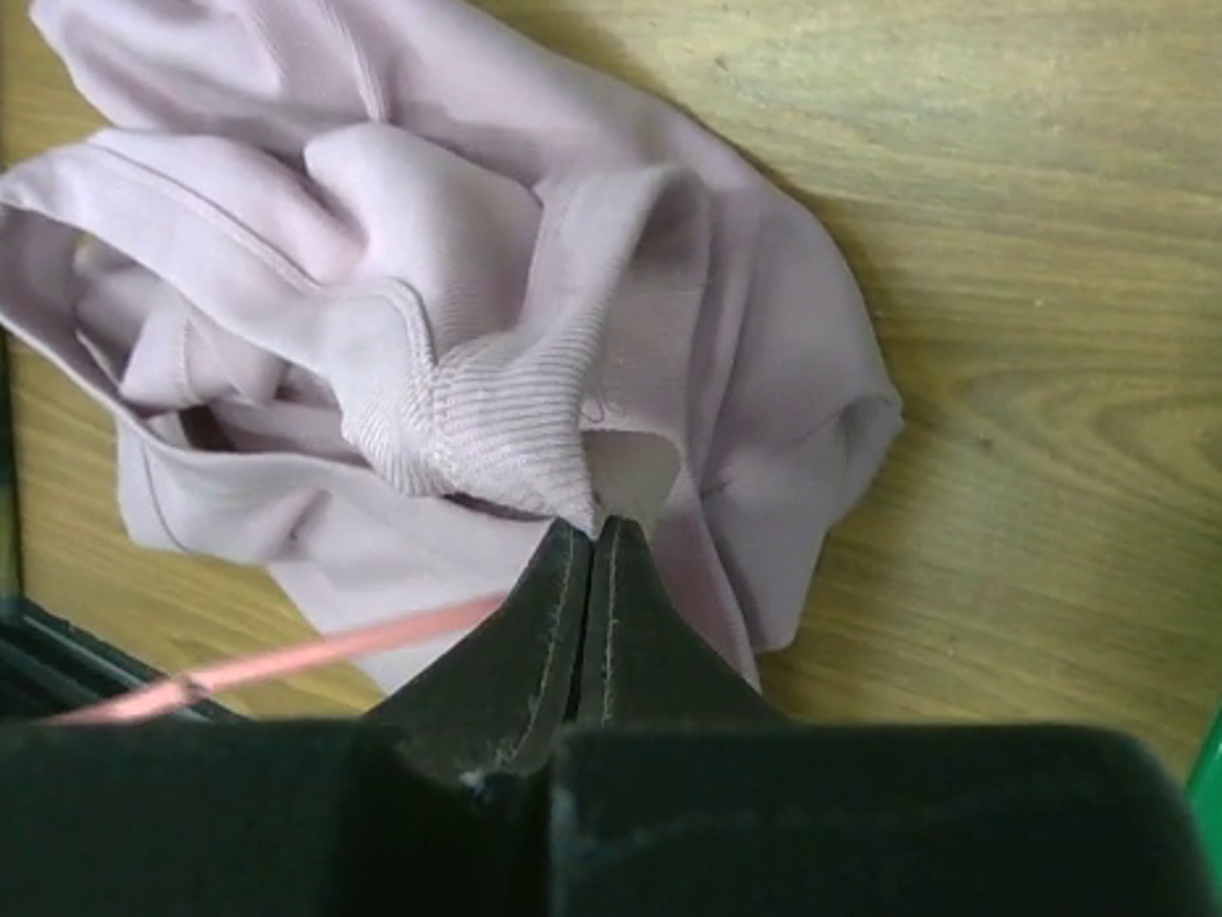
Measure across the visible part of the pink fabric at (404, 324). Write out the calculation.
True size ≈ 21.8 cm
Edges: (90, 139), (814, 567)
Size in pixels = √((814 - 90)² + (567 - 139)²) = 841 px
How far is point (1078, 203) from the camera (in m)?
0.220
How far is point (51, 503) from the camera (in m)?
0.436
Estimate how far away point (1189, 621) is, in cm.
22.3
